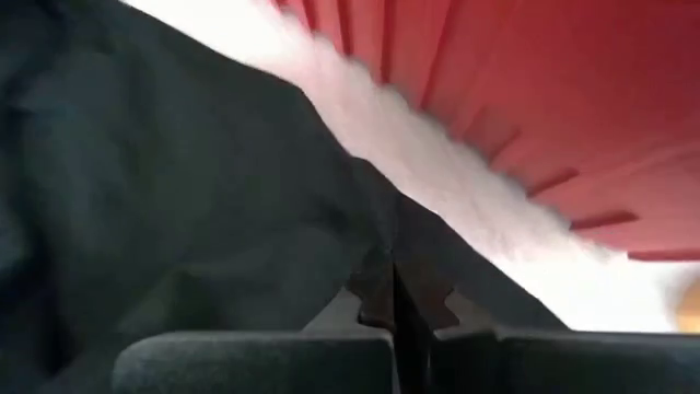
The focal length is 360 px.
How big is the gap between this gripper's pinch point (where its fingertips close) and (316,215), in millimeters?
108

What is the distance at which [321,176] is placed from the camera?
218 millimetres

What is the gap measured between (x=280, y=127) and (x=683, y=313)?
263mm

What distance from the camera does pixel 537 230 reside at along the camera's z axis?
8.48 inches

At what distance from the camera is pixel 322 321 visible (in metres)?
0.061

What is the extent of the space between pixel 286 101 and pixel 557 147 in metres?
0.162

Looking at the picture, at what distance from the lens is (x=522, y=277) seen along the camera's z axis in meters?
0.208

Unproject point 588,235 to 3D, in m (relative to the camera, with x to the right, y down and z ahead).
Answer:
(0.139, 0.022, 0.207)

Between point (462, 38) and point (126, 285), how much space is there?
216mm

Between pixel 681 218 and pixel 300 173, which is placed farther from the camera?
pixel 300 173

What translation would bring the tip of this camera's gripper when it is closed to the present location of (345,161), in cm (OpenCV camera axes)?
(-1.5, -4.2, 11.1)

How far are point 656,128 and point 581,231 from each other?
0.328 feet

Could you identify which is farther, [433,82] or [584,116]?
[433,82]

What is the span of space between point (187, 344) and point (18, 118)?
27.7cm

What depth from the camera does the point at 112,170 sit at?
0.216m

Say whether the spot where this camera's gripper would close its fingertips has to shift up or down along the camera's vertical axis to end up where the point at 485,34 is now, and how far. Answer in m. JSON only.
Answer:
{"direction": "up", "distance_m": 0.085}

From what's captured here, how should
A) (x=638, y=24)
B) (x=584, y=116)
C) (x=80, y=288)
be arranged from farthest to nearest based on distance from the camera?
1. (x=80, y=288)
2. (x=584, y=116)
3. (x=638, y=24)

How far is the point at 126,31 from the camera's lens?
246mm

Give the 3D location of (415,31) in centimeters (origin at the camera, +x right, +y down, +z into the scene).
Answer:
(3.1, -8.3, 17.4)

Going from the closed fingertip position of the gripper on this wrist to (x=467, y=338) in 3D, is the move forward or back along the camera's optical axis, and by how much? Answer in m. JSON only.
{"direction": "back", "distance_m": 0.059}

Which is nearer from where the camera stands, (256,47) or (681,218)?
(681,218)

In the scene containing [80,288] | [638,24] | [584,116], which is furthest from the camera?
[80,288]

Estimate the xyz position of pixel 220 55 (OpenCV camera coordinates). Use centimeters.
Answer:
(-9.1, -9.9, 24.4)

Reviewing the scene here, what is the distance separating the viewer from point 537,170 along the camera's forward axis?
0.641 feet

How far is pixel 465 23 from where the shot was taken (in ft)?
0.480

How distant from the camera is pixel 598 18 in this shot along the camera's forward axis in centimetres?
10.4

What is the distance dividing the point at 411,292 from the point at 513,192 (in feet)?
0.574
